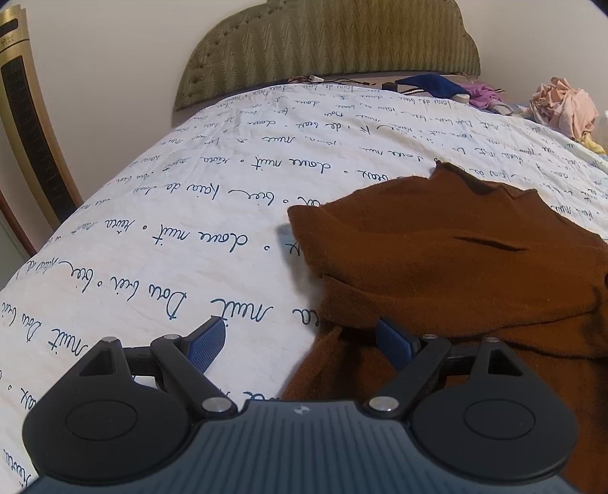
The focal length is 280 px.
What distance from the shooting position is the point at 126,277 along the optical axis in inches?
8.48

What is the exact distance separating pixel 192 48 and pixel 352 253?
94.3 cm

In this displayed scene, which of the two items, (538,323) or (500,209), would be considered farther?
(500,209)

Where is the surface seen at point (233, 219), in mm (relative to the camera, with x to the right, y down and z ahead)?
(-65, -32, 267)

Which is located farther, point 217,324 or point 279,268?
point 279,268

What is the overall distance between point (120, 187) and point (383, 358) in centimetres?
39.5

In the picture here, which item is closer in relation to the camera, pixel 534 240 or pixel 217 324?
pixel 217 324

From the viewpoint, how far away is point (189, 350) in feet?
0.334

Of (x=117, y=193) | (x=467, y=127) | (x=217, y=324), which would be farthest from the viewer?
(x=467, y=127)

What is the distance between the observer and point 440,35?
3.836 ft

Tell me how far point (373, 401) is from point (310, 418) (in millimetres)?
16

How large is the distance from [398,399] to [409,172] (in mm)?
325

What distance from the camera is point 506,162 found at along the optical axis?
368 millimetres

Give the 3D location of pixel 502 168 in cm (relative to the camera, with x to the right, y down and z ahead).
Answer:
(31.8, -13.2, 35.4)

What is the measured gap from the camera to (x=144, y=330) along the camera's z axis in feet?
0.606

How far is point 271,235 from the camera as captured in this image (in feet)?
0.836

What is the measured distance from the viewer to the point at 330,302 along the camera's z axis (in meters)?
0.175

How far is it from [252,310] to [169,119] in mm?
908

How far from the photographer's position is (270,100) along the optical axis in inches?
20.65

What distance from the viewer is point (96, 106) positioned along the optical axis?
64.3 centimetres

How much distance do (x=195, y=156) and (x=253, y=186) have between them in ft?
0.384

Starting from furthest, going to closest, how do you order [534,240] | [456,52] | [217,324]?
[456,52] → [534,240] → [217,324]

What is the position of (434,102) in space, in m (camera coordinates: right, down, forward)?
(0.291, -0.328, 0.511)
